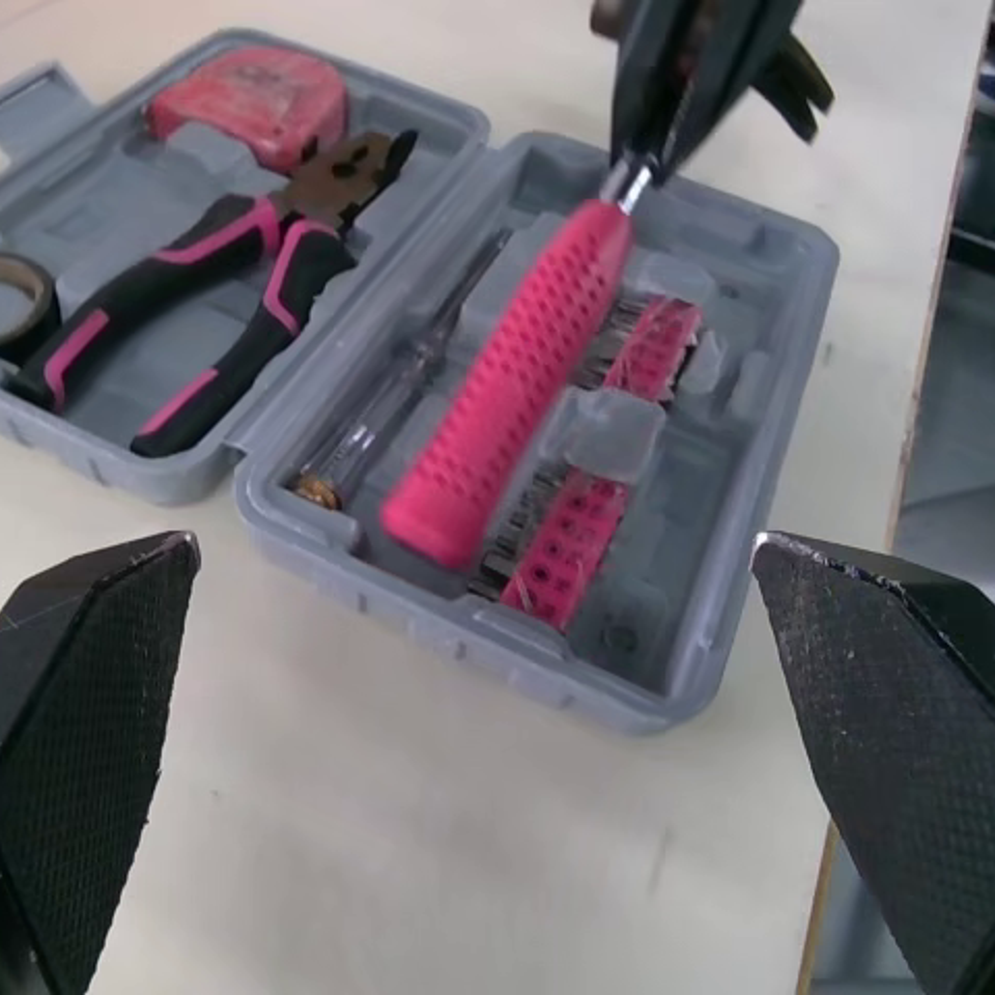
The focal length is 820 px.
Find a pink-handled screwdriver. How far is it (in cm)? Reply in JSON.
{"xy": [438, 508], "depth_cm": 19.3}
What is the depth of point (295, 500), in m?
0.20
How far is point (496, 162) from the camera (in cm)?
28.6
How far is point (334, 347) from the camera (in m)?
0.23
